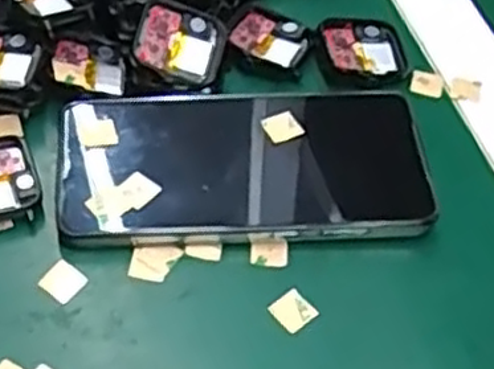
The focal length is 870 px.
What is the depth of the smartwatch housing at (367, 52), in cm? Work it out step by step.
Endpoints: (322, 52), (403, 52)
Real size ≈ 4.1 cm
Size in the image = 403 - 322 = 81 px
Distance = focal length · real size / size in the image = 870 · 4.1 / 81 = 44.0 cm
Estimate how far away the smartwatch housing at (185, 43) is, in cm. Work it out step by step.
Endpoints: (136, 31), (221, 60)
Real size ≈ 4.3 cm
Size in the image = √((221 - 136)² + (60 - 31)²) = 90 px
Distance = focal length · real size / size in the image = 870 · 4.3 / 90 = 41.6 cm
